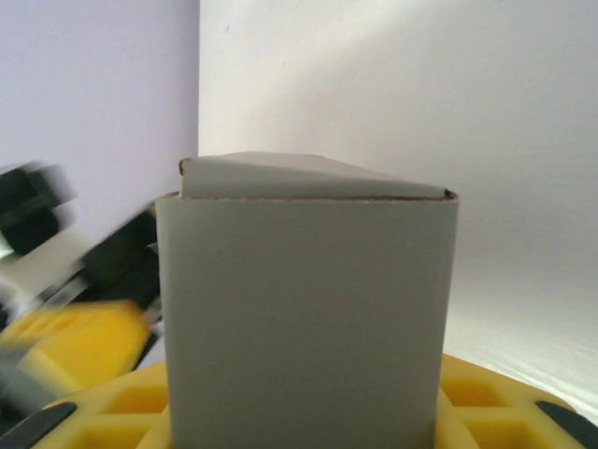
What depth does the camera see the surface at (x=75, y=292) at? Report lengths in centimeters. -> 19.7 cm
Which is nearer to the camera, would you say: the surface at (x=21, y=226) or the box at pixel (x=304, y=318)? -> The box at pixel (x=304, y=318)
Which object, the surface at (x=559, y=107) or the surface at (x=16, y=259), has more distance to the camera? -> The surface at (x=16, y=259)
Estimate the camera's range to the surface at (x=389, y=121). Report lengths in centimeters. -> 23.2 cm
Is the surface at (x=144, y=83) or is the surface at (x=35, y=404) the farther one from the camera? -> The surface at (x=144, y=83)
